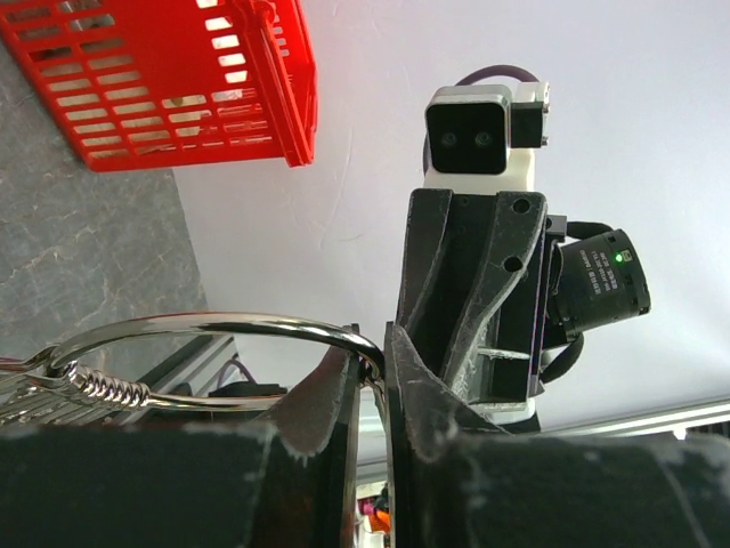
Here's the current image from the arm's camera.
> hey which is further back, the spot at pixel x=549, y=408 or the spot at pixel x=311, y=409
spot at pixel x=549, y=408
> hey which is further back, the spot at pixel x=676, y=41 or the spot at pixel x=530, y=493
spot at pixel x=676, y=41
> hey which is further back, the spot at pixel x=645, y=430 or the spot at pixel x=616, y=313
spot at pixel x=645, y=430
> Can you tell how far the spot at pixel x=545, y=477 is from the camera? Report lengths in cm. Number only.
3.1
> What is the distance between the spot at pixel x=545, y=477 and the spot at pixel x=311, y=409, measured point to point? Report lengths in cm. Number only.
5.9
